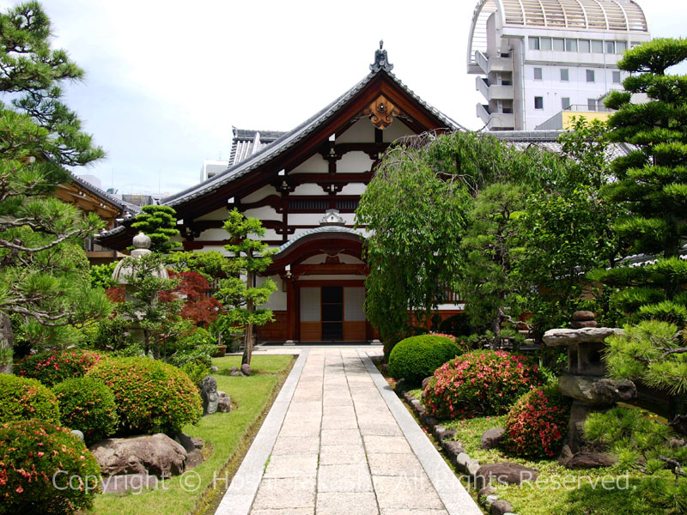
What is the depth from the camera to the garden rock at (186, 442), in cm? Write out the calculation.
Edges: (176, 433), (194, 450)
Actual span parallel to the image plane ≈ 29.1 cm
Span in pixels = √((194 − 176)² + (450 − 433)²) = 25 px
Focal length ≈ 540 px
Depth = focal length × actual span ÷ span in pixels = 540 × 29.1 ÷ 25 = 628.6 cm
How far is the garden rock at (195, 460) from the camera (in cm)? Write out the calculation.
Edges: (194, 448), (194, 468)
Actual span parallel to the image plane ≈ 22.0 cm
Span in pixels = 468 − 448 = 20 px
Depth = focal length × actual span ÷ span in pixels = 540 × 22.0 ÷ 20 = 594.0 cm
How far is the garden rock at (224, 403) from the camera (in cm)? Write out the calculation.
Edges: (224, 391), (224, 412)
Actual span parallel to the image plane ≈ 33.4 cm
Span in pixels = 412 − 391 = 21 px
Depth = focal length × actual span ÷ span in pixels = 540 × 33.4 ÷ 21 = 858.9 cm
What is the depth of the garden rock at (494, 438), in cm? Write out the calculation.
Edges: (481, 438), (502, 438)
Actual span parallel to the image plane ≈ 25.4 cm
Span in pixels = 502 − 481 = 21 px
Depth = focal length × actual span ÷ span in pixels = 540 × 25.4 ÷ 21 = 653.1 cm
